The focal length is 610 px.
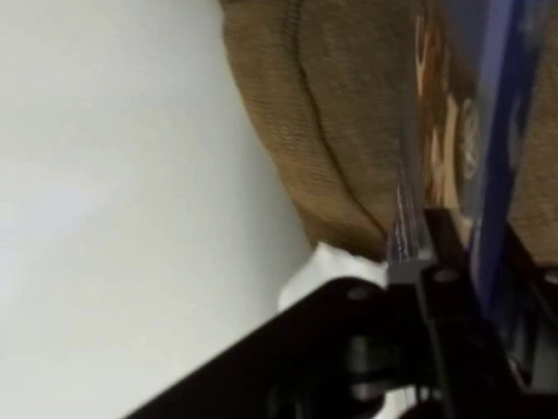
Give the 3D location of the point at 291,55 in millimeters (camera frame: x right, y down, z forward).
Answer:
(7, -84, 330)

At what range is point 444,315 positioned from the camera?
0.105 meters

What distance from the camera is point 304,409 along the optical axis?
10.6cm

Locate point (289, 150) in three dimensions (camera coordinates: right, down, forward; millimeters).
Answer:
(6, -34, 352)

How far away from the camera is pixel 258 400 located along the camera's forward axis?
9.3 cm

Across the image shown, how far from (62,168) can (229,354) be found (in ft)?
1.312

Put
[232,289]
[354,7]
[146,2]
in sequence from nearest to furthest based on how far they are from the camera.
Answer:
[354,7]
[146,2]
[232,289]

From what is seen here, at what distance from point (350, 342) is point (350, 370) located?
1.1 centimetres

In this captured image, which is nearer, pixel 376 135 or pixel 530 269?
pixel 530 269

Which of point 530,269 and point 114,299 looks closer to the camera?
point 530,269

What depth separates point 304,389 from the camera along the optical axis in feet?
0.340

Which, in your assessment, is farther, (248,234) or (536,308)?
(248,234)

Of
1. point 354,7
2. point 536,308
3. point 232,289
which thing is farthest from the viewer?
point 232,289

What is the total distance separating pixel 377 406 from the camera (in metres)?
0.125

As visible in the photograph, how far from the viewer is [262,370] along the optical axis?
3.91 inches

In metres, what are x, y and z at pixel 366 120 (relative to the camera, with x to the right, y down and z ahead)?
(0.047, -0.048, 0.323)

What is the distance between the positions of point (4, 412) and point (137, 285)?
0.142 m

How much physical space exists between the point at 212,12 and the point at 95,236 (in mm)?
196

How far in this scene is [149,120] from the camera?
1.561ft

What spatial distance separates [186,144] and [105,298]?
5.56 inches

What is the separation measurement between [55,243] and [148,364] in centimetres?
13.4

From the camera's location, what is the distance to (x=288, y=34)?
0.328 m

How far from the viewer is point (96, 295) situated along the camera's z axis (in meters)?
0.512
